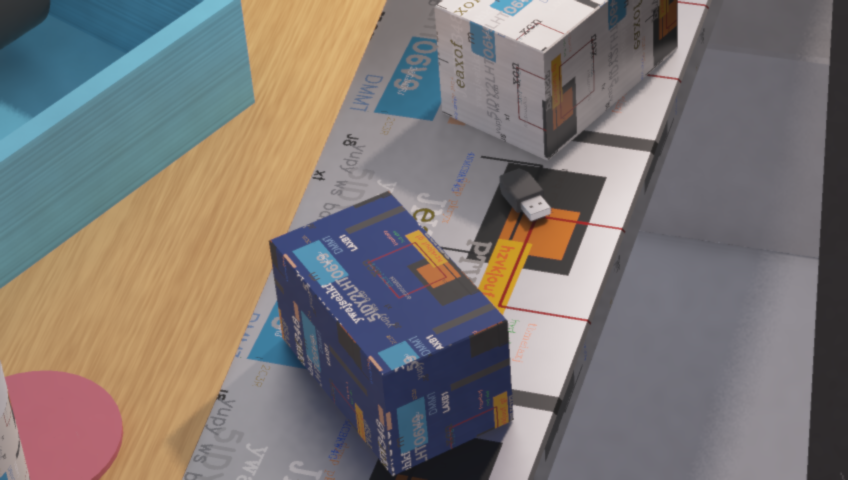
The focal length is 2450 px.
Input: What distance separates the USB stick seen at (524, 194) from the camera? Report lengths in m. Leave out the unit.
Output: 1.31
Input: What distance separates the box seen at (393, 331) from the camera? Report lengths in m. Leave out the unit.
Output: 1.15
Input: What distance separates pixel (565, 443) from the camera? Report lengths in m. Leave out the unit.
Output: 2.31
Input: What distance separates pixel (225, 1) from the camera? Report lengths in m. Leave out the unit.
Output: 1.35
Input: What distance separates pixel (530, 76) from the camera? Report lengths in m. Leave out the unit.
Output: 1.32
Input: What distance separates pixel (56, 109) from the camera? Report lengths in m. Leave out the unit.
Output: 1.29
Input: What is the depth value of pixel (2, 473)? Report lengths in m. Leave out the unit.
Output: 1.07
